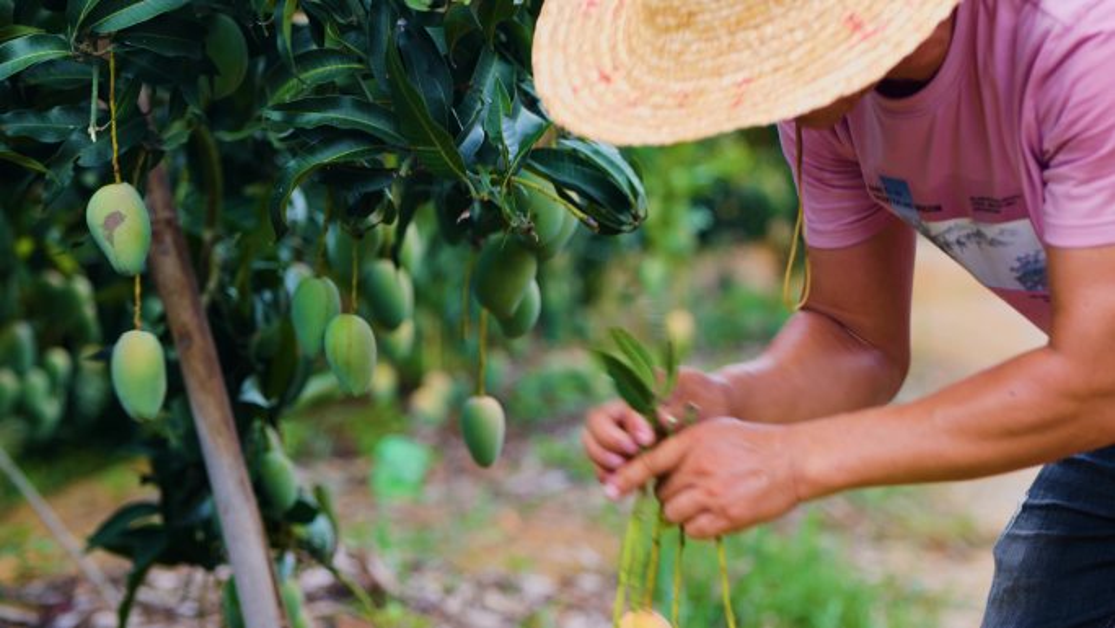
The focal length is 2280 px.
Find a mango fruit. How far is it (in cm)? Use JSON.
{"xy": [139, 374], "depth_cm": 249.1}
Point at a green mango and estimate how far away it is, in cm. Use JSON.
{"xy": [121, 227], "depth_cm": 235.0}
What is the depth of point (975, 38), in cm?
209.4
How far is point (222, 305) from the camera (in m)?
2.818
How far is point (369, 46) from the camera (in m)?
2.273
